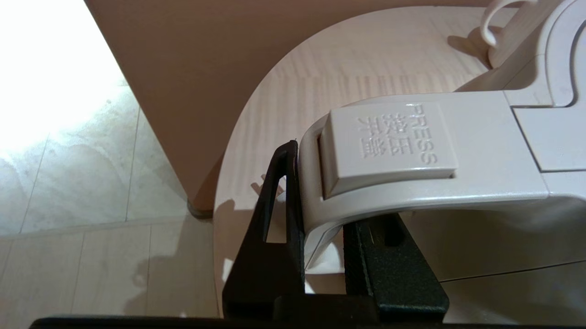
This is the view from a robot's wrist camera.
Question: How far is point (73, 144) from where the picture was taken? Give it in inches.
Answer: 42.0 inches

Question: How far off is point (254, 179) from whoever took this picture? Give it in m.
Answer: 0.240 metres

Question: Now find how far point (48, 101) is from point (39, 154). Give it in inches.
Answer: 9.3 inches

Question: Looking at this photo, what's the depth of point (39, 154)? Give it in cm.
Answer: 103.5 centimetres

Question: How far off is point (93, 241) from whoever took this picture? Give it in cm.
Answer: 93.1 centimetres

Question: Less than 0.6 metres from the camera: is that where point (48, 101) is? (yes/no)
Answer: no

